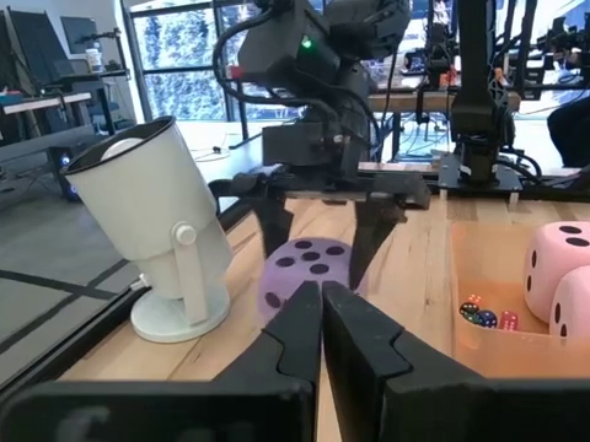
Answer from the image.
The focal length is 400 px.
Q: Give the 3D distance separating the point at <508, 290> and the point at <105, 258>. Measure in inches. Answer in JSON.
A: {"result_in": 95.1}
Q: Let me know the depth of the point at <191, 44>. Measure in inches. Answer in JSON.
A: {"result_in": 189.1}
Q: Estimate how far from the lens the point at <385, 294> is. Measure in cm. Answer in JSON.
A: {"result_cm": 43.6}
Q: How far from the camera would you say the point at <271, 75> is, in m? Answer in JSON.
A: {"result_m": 0.304}
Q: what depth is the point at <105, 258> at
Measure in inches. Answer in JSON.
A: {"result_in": 94.3}
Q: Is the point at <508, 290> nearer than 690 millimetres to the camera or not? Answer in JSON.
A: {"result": true}
